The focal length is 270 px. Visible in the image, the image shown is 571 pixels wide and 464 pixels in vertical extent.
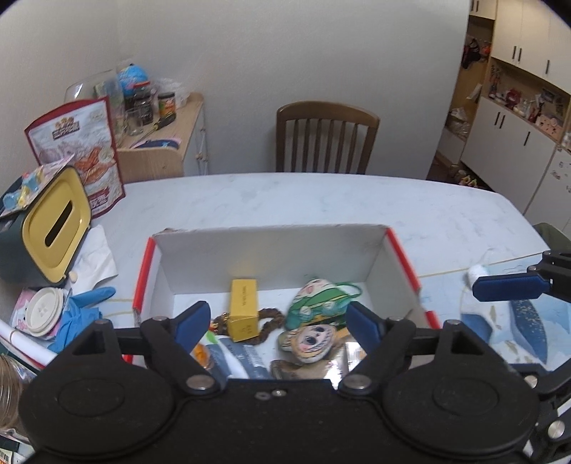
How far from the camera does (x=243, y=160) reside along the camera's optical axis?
1.20 m

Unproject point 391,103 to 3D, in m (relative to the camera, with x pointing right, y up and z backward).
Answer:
(0.537, 0.682, -1.081)

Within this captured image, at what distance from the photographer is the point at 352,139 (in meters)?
1.09

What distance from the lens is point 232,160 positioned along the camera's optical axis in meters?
1.19

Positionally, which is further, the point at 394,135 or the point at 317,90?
the point at 394,135

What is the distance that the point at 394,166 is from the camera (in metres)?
1.34

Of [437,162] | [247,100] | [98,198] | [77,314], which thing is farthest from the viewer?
[437,162]

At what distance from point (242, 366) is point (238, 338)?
47mm

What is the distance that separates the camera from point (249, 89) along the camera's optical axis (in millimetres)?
964

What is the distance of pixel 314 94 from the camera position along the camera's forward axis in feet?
3.35

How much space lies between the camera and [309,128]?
105.0 cm

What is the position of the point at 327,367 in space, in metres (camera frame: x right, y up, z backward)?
(0.044, -0.117, -0.231)

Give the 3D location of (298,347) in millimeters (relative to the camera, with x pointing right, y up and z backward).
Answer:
(17, -101, -246)

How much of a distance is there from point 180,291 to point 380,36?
1236 mm

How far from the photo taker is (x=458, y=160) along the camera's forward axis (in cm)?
228.5

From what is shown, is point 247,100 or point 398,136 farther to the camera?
point 398,136

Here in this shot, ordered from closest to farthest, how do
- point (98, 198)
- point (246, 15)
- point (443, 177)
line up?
point (98, 198)
point (246, 15)
point (443, 177)

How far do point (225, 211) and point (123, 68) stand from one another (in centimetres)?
82.4

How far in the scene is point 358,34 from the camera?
0.83 meters

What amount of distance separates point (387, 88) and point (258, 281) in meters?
1.17

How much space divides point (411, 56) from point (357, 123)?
1.566 feet

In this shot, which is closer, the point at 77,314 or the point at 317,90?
the point at 77,314

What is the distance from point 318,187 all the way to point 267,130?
0.70m
